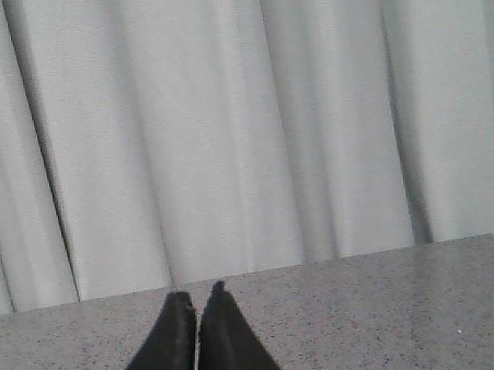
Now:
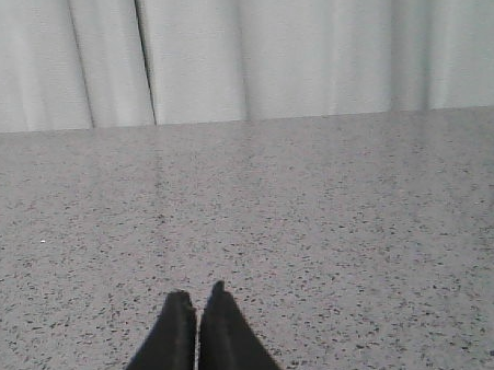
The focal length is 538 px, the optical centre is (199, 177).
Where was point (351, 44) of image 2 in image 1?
[259, 206]
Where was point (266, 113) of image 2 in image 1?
[189, 274]
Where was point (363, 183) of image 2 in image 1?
[286, 361]
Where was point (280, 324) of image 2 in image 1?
out of view
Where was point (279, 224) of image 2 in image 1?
out of view
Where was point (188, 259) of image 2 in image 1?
out of view
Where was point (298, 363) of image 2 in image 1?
out of view
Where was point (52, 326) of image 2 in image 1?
out of view
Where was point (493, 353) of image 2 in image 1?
out of view
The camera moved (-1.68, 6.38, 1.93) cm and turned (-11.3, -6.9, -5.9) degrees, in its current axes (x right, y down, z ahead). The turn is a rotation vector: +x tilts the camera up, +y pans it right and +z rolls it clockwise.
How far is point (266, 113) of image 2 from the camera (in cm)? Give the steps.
In image 1: (189, 274)
Lens distortion: small
Without the rotation = (189, 274) rotated by (11.3, 6.9, 5.9) degrees = (249, 169)
Parallax in y = 169 - 113 = 56 px
Pixels from centre = 169 - 177 = -8 px
Depth = (focal length · move down - pixels from centre · move ahead) / parallax = (538 · 6.38 - (-8) · 1.93) / 56 = (3432.44 - (-15.44)) / 56 = 3447.88 / 56 = 61.6 cm
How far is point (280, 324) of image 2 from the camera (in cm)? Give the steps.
In image 1: out of view, so can't triangulate
Depth ≈ 26.5 cm
